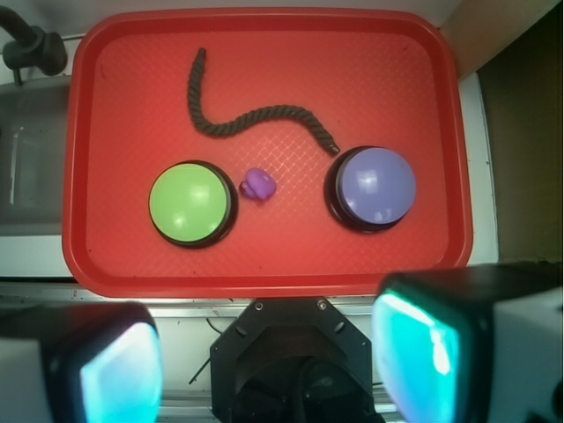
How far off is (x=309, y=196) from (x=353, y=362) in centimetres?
16.8

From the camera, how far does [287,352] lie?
8.61 inches

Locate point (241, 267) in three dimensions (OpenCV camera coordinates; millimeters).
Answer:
(-27, 52, 295)

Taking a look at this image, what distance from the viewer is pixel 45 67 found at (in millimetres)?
300

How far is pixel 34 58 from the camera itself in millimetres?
286

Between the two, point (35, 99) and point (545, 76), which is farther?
point (35, 99)

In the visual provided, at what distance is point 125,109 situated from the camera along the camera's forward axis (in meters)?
0.303

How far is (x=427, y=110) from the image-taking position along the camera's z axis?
31.2 cm

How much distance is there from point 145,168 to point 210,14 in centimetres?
17.9

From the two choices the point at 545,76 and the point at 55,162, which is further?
the point at 55,162

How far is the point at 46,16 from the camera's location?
0.289 meters

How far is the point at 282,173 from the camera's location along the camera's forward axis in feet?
0.988

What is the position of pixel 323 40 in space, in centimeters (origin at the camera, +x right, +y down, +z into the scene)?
(6.3, -19.5, 31.6)

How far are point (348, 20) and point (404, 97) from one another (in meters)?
0.105

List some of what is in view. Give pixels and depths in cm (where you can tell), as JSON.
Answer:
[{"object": "purple-blue domed button", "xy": [374, 186], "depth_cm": 26.5}, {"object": "green button", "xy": [187, 203], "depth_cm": 26.5}, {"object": "dark green twisted rope", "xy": [251, 116]}, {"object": "red tray", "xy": [424, 106], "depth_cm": 31.3}]

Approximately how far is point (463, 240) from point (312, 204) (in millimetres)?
160

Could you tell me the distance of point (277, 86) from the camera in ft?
1.014
